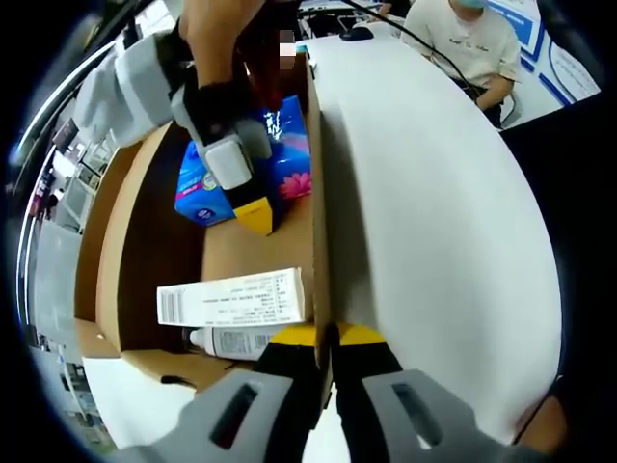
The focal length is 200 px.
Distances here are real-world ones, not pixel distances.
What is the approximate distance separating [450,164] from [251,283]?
0.728 feet

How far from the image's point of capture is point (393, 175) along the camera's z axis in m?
0.188

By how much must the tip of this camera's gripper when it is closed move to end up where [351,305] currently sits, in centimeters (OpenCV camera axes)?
(2.5, 0.6, 2.9)

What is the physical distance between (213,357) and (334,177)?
19.9 centimetres

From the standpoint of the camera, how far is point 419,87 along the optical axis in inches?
9.44

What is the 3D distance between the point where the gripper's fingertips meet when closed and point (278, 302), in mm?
38

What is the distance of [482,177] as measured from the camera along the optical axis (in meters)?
0.172

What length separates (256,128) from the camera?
0.117m

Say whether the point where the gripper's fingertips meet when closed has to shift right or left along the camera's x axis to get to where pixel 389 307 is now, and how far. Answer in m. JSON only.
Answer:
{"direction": "right", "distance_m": 0.056}

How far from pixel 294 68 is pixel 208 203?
175 mm

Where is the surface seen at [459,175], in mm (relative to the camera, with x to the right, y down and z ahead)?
(147, -63, 177)

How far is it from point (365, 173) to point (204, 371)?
21.7 cm

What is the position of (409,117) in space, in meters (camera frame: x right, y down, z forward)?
(0.112, -0.151, 0.215)

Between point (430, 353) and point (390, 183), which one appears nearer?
point (430, 353)

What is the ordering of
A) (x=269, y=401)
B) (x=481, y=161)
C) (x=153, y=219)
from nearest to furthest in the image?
(x=269, y=401) < (x=153, y=219) < (x=481, y=161)

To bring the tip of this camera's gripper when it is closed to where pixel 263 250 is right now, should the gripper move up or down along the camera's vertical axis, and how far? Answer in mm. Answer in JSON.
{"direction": "up", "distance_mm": 35}

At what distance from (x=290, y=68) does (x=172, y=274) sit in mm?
252

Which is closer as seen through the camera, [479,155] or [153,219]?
[153,219]

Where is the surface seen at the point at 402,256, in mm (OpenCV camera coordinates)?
(66, 19, 160)

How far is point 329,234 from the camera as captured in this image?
17.7 centimetres

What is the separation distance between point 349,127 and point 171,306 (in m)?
0.251

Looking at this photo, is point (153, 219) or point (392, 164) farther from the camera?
point (392, 164)

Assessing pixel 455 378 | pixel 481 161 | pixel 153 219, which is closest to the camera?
pixel 455 378

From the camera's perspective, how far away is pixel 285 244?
0.584 ft

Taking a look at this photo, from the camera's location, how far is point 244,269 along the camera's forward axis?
176 mm

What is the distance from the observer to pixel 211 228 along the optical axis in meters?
0.200

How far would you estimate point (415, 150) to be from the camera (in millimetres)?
195
